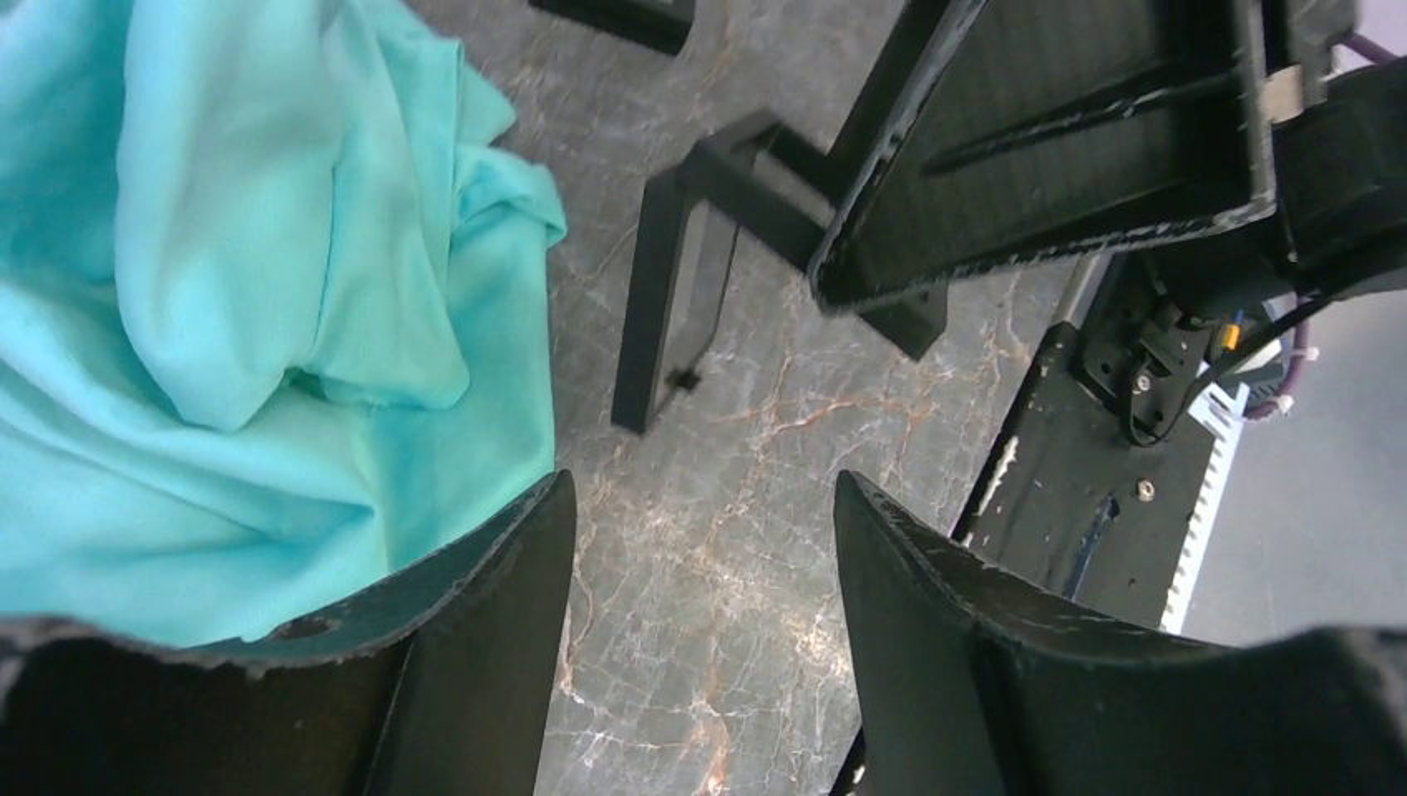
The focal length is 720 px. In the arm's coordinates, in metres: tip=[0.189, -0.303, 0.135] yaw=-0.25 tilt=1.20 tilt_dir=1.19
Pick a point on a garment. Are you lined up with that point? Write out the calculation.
Garment: at (276, 228)
Where the gripper would land if lowered straight down: (595, 544)
Error right in the image ≈ -0.101 m
Error up in the image ≈ 0.073 m
Image right, in the arm's axes = (cos(yaw), sin(yaw)) = (cos(-0.25), sin(-0.25)) = (0.969, -0.247)
Image up, in the arm's axes = (-sin(yaw), cos(yaw)) = (0.247, 0.969)
Move = error right · image right + error up · image up = -0.101 · (0.969, -0.247) + 0.073 · (0.247, 0.969) = (-0.080, 0.096) m
New position = tip + move = (0.189, -0.303) + (-0.080, 0.096) = (0.109, -0.207) m
Distance to move = √((-0.080)² + 0.096²) = 0.125 m
Lined up (within 0.02 m)? 0.125 ≥ 0.02, so no
